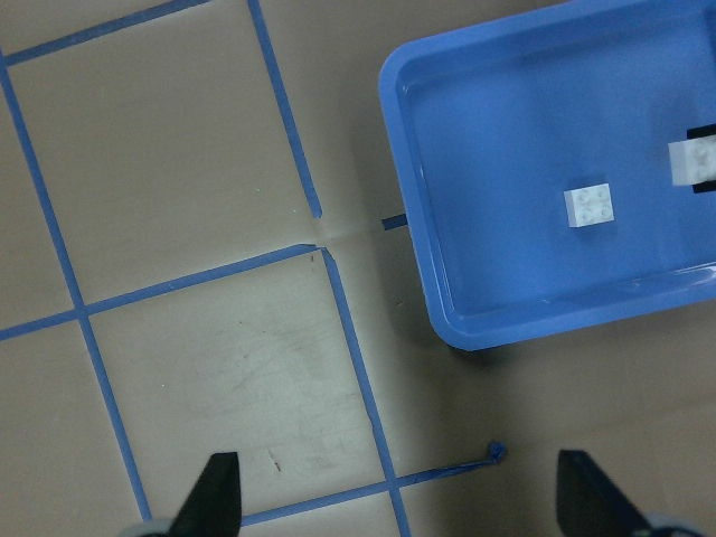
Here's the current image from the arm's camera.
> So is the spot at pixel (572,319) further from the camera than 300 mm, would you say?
Yes
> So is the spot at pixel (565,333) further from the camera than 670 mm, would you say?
No
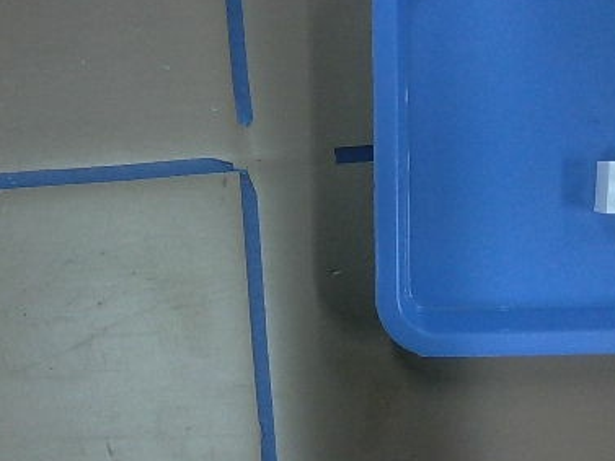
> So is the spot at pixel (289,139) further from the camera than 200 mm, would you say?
Yes
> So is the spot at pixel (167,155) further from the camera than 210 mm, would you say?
Yes
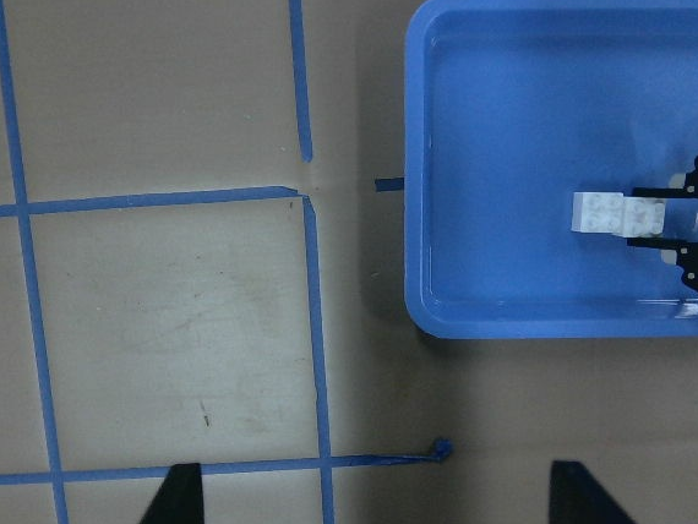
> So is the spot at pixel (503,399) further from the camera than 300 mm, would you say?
Yes
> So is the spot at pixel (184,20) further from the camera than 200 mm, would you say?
Yes
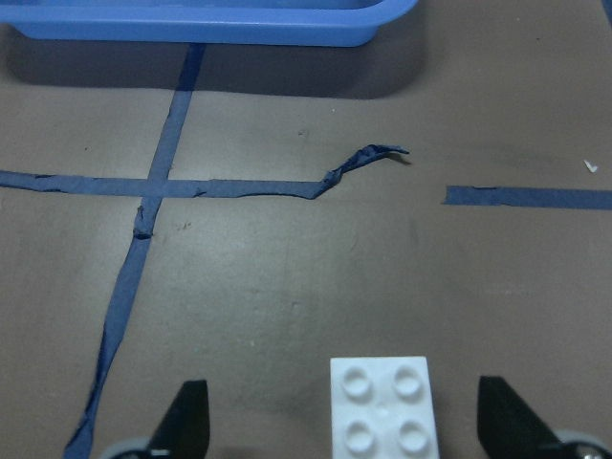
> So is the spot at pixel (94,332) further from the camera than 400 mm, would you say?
No
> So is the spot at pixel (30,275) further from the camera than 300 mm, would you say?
No
